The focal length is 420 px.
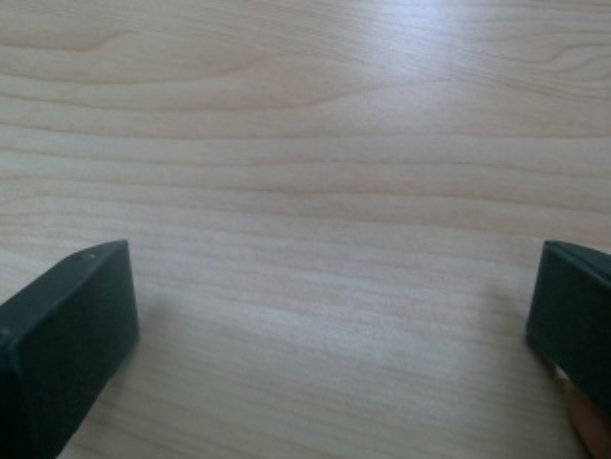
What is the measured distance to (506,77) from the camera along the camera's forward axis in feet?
0.445

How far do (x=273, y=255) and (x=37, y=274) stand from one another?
0.194ft

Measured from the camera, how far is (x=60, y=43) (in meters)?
0.140

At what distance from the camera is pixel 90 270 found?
0.069 m

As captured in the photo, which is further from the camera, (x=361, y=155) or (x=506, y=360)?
(x=361, y=155)

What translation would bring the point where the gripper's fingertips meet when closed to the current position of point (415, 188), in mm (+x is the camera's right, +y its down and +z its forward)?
(24, -18, 3)

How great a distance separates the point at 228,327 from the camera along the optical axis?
3.81 inches

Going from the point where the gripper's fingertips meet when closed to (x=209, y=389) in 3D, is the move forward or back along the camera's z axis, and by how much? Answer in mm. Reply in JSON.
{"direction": "back", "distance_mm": 22}

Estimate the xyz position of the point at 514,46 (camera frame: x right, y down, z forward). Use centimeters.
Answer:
(7.2, -6.3, 14.3)

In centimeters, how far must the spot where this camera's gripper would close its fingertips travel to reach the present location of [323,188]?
1.8

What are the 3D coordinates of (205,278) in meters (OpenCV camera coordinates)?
(-0.025, 0.012, 0.102)

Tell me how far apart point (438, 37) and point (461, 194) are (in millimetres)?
64

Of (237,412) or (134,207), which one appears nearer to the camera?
(237,412)

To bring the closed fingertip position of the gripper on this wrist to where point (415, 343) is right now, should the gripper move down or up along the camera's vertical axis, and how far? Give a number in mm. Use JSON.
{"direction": "down", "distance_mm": 20}

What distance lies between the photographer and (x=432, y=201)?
113 mm

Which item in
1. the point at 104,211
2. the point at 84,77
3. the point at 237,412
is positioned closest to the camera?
the point at 237,412

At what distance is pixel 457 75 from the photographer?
0.136m

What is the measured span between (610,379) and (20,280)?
12.5 centimetres

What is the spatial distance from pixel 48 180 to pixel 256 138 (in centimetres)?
6.0

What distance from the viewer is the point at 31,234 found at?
0.107 meters

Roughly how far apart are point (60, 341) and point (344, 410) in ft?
0.189

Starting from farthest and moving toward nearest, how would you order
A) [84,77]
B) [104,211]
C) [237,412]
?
1. [84,77]
2. [104,211]
3. [237,412]

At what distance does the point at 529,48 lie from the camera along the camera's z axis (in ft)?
0.466

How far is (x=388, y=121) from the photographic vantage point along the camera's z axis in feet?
0.414

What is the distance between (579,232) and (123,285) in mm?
112

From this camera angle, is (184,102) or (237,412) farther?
(184,102)

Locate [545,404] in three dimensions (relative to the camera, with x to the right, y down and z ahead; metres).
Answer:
(0.052, 0.038, 0.091)
